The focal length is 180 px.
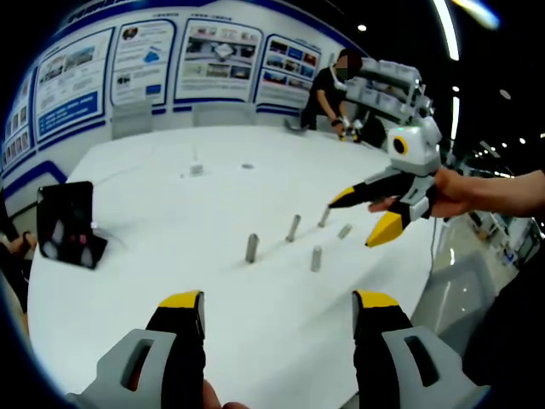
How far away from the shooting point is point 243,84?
1807 millimetres

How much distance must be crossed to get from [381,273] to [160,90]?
7.302ft

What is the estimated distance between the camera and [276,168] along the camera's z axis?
0.60 m

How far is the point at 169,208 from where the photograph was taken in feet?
1.12

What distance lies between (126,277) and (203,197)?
250 millimetres

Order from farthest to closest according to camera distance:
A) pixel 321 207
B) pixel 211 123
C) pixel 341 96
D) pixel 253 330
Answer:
pixel 341 96
pixel 211 123
pixel 321 207
pixel 253 330

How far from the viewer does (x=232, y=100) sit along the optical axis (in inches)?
74.21

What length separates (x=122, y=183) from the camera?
1.201ft

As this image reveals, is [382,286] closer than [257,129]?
Yes

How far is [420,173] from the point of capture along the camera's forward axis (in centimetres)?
17.8

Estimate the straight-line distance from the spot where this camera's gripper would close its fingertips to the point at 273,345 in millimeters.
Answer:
133

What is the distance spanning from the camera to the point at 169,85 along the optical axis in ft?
4.37

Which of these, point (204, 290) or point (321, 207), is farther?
point (321, 207)

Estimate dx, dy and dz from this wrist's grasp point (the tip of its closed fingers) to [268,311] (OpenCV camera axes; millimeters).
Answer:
(-13, 83, 106)

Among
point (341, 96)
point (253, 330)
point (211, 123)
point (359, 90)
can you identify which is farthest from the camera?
point (359, 90)

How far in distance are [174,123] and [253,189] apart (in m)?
1.86

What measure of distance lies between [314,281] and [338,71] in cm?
165.4

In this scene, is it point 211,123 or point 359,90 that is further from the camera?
point 359,90

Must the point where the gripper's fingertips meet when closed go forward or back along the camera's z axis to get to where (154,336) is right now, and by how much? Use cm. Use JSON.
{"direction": "back", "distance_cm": 6.7}

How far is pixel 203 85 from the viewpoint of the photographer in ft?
5.12

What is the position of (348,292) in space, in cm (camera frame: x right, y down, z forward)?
(12.4, 14.2, 26.6)

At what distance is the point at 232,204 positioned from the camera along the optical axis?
0.40m

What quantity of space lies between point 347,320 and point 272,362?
13.0 centimetres

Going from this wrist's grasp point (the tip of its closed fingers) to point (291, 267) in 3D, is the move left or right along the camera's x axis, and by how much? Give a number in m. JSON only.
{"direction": "right", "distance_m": 0.024}

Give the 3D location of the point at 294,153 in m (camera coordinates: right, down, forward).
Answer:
(0.081, -0.240, 0.761)

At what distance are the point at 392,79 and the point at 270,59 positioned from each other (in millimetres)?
1658

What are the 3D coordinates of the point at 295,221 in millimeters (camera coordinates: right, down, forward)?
(35, 23, 313)
